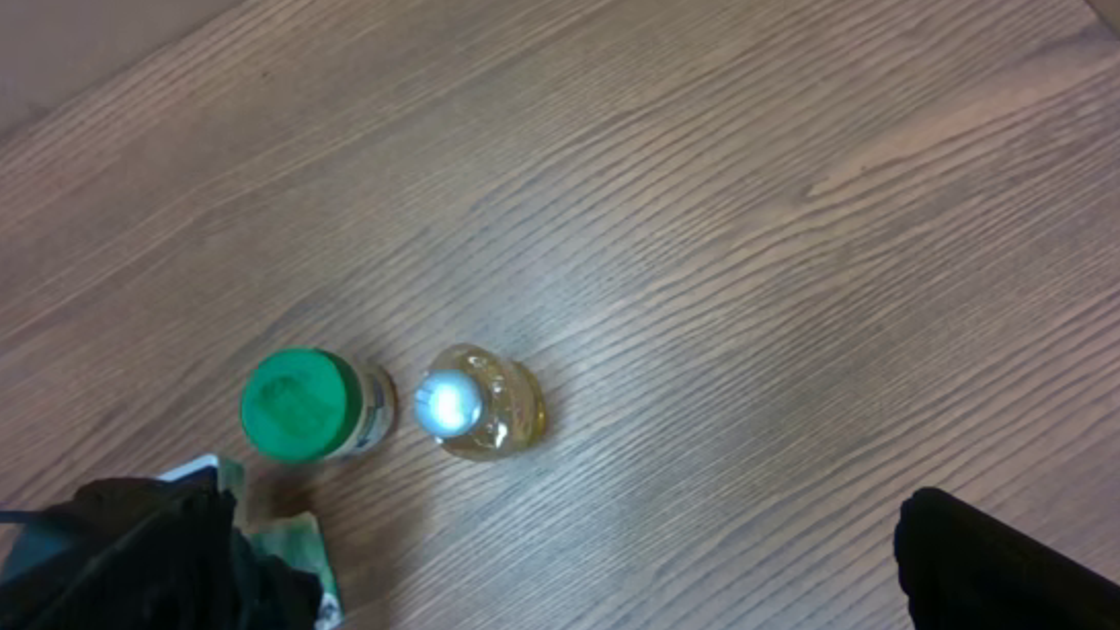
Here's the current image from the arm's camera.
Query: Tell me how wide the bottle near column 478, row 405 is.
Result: around 6.1 cm
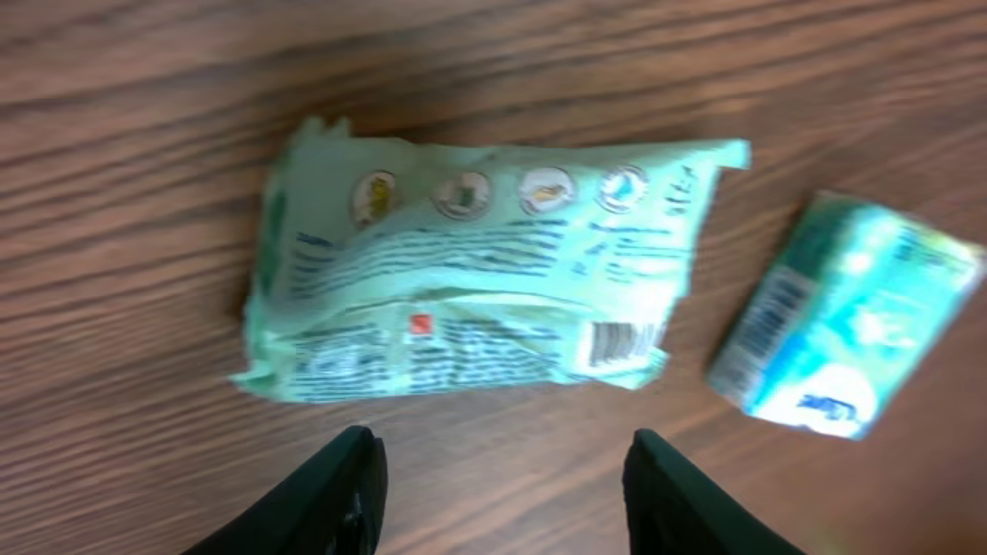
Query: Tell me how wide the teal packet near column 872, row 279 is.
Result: around 5.7 cm
